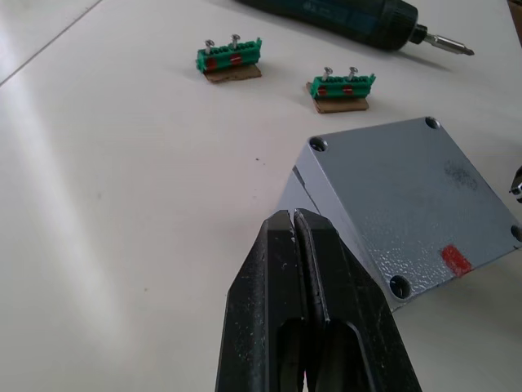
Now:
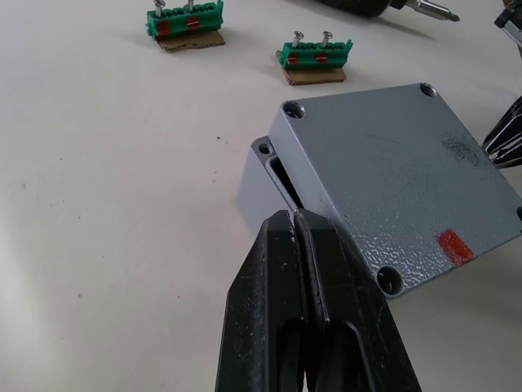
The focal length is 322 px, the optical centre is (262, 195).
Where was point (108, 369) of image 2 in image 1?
[170, 350]
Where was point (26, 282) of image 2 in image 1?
[104, 276]
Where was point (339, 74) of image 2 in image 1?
[363, 104]
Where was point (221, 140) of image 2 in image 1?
[259, 161]
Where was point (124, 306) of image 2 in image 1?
[181, 300]
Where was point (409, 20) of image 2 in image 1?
[427, 53]
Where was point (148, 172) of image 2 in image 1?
[198, 188]
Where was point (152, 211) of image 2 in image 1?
[202, 222]
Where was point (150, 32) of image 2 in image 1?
[199, 67]
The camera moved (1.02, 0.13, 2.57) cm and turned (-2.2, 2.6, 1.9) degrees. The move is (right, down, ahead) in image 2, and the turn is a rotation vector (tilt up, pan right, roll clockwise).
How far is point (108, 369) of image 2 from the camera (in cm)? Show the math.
Same point in image 1: (170, 350)
Lens distortion: small
Without the rotation = (170, 350) rotated by (2.2, -2.6, -1.9) degrees = (161, 340)
Parallax in x = 161 - 108 = 53 px
Pixels from centre = 161 - 262 = -101 px
Depth = (focal length * move right - pixels from centre * move ahead) / parallax = (322 * 1.02 - (-101) * 2.57) / 53 = (328.44 - (-259.57)) / 53 = 588.01 / 53 = 11.1 cm
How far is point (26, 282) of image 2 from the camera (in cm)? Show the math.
Same point in image 1: (104, 276)
Lens distortion: small
Without the rotation = (104, 276) rotated by (2.2, -2.6, -1.9) degrees = (90, 270)
Parallax in x = 90 - 26 = 64 px
Pixels from centre = 90 - 262 = -172 px
Depth = (focal length * move right - pixels from centre * move ahead) / parallax = (322 * 1.02 - (-172) * 2.57) / 64 = (328.44 - (-442.04)) / 64 = 770.48 / 64 = 12.0 cm
